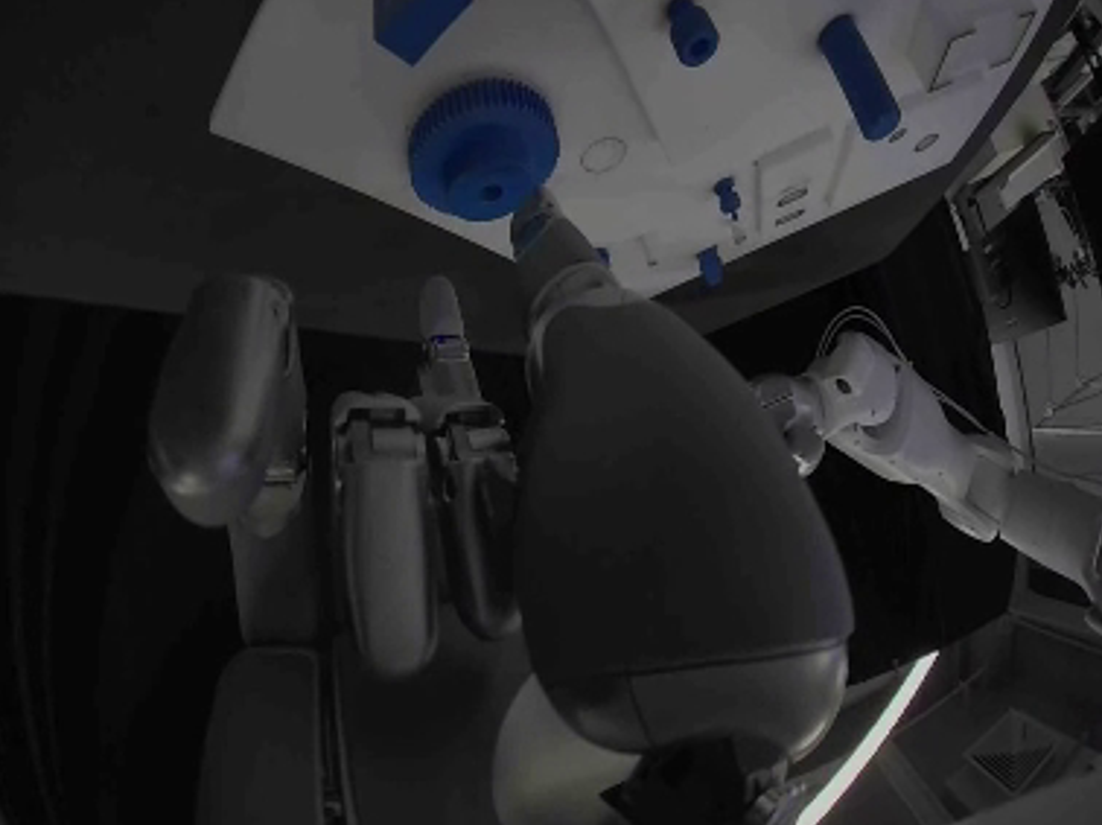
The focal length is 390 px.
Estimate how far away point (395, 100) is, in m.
0.120
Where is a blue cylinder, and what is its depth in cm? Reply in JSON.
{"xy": [849, 59], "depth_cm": 9.6}
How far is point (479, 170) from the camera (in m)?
0.134
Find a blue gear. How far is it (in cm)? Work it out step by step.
Pixel: (485, 147)
Endpoints: (483, 80), (483, 220)
Span in the image = 220 - 80 = 140 px
Real span ≈ 4.8 cm
Depth = focal length · real span / span in the image = 390 · 4.8 / 140 = 13.4 cm
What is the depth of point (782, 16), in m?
0.097
